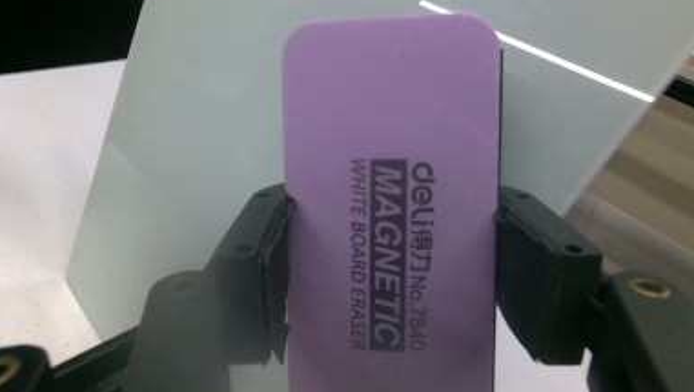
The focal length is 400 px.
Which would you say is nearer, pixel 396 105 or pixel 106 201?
pixel 396 105

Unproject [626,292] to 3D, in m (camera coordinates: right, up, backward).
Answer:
(0.044, -0.015, -0.062)

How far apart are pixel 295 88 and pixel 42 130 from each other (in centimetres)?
39.6

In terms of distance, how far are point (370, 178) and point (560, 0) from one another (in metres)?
0.079

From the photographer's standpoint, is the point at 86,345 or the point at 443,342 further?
the point at 86,345

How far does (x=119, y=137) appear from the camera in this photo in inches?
8.77

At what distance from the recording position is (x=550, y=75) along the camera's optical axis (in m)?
0.111

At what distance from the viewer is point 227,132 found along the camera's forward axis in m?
0.176

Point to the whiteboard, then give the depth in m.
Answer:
[221,90], 0.177 m

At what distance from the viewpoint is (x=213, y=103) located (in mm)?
180

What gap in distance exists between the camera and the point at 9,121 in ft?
1.219

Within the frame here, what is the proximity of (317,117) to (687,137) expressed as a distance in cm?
142.1

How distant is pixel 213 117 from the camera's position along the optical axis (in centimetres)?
18.0

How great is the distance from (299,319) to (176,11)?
0.172 meters

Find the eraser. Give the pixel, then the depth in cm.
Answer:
(396, 209), 8.5 cm

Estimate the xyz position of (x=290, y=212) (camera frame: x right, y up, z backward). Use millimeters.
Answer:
(-12, -4, -88)

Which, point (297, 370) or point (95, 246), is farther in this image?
point (95, 246)

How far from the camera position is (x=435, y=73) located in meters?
0.082

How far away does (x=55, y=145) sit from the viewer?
36.2cm
